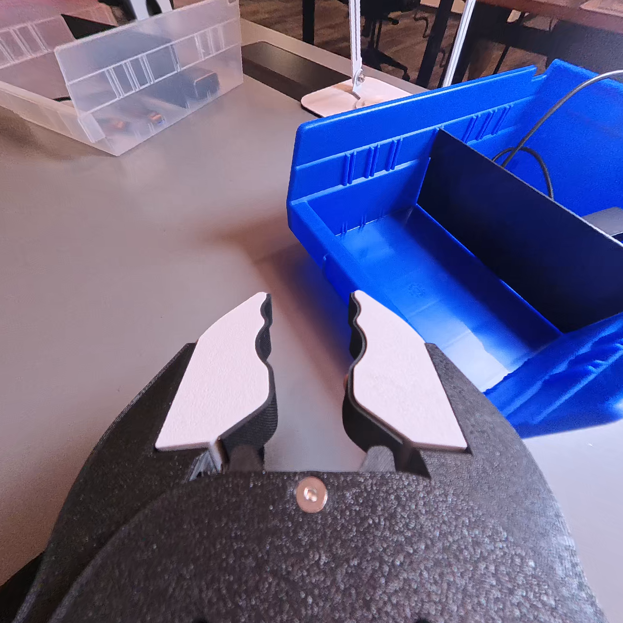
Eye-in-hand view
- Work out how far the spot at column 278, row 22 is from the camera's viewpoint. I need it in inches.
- Somewhere near 120.9in.
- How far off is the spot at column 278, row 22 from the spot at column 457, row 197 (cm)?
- It's about 437.1cm.
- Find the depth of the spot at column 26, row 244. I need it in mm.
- Close to 250mm.
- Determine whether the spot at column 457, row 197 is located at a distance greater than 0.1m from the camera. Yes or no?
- yes
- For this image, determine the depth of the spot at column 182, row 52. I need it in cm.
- 33.4cm, roughly.
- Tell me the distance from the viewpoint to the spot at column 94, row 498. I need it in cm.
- 5.2cm, roughly.
